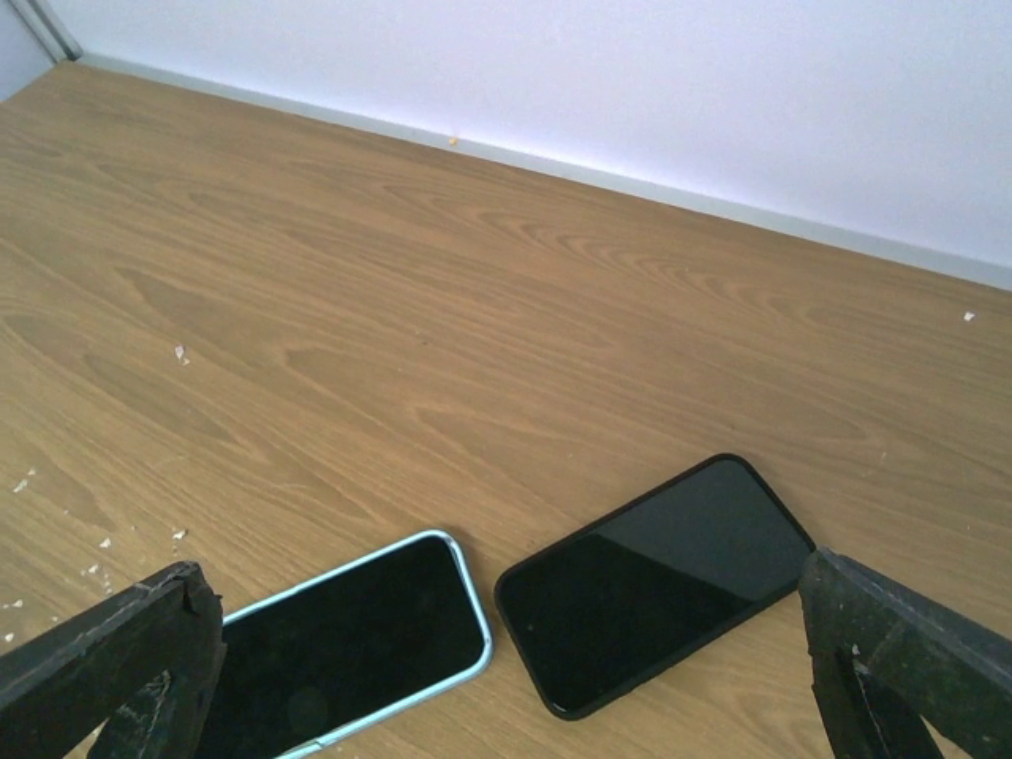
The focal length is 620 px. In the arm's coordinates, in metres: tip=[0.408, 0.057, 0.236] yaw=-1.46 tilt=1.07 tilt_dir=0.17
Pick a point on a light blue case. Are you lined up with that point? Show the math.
Light blue case: at (440, 687)
Where the gripper would land if it went straight down: (568, 736)
Offset right in the picture ≈ -0.058 m
Offset up in the picture ≈ 0.020 m
Picture right, in the arm's axes = (cos(yaw), sin(yaw)) = (cos(-1.46), sin(-1.46)) = (0.111, -0.994)
Picture up, in the arm's axes = (-sin(yaw), cos(yaw)) = (0.994, 0.111)
Move = offset right × picture right + offset up × picture up = -0.058 × (0.111, -0.994) + 0.020 × (0.994, 0.111) = (0.013, 0.060) m
Goal = tip + move = (0.408, 0.057) + (0.013, 0.060) = (0.421, 0.117) m
Length of the move = √(0.013² + 0.060²) = 0.061 m
Lined up (within 0.02 m)? 0.061 ≥ 0.02, so no
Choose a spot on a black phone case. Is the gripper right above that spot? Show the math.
Black phone case: at (778, 593)
Where the gripper would land if it went straight down: (568, 736)
Offset right in the picture ≈ 0.102 m
Offset up in the picture ≈ 0.056 m
Picture right, in the arm's axes = (cos(yaw), sin(yaw)) = (cos(-1.46), sin(-1.46)) = (0.111, -0.994)
Picture up, in the arm's axes = (-sin(yaw), cos(yaw)) = (0.994, 0.111)
Move = offset right × picture right + offset up × picture up = 0.102 × (0.111, -0.994) + 0.056 × (0.994, 0.111) = (0.067, -0.095) m
Goal = tip + move = (0.408, 0.057) + (0.067, -0.095) = (0.475, -0.038) m
Length of the move = √(0.067² + (-0.095)²) = 0.116 m
Lined up (within 0.02 m)? 0.116 ≥ 0.02, so no
